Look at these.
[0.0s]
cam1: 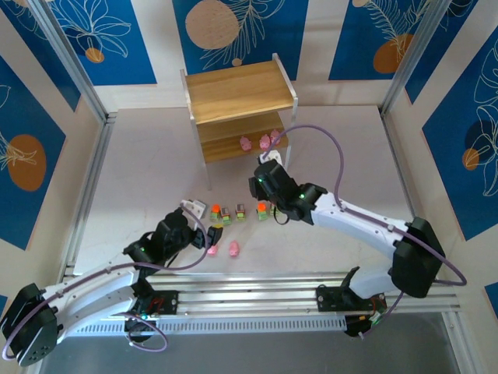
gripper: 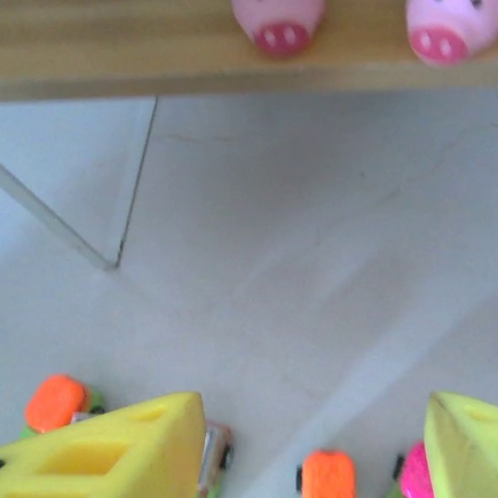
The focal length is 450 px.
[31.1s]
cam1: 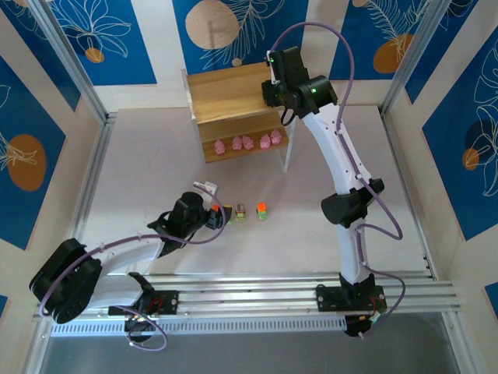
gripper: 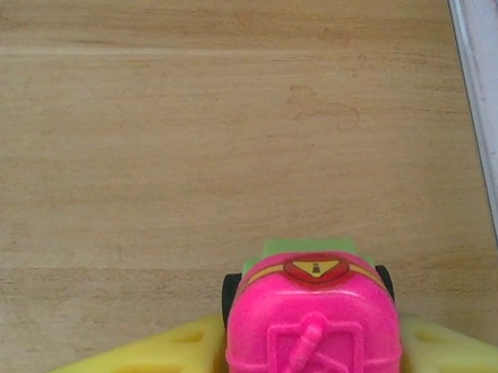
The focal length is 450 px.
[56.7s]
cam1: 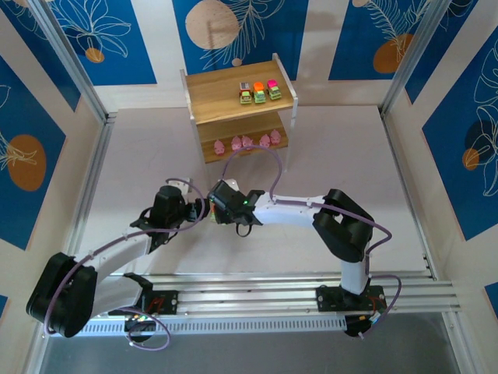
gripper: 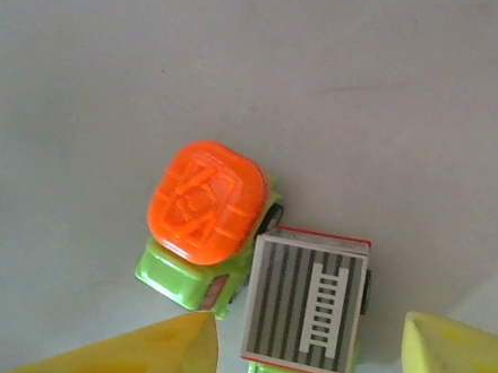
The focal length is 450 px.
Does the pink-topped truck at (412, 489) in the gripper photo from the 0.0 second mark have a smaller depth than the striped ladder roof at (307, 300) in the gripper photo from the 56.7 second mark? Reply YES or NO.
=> NO
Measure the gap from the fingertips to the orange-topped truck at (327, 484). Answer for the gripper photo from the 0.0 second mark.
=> 139mm
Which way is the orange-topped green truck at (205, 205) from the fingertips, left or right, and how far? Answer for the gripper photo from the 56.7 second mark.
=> Left 25mm
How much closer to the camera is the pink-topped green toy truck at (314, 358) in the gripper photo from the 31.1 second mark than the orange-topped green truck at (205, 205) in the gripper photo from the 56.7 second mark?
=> 43mm
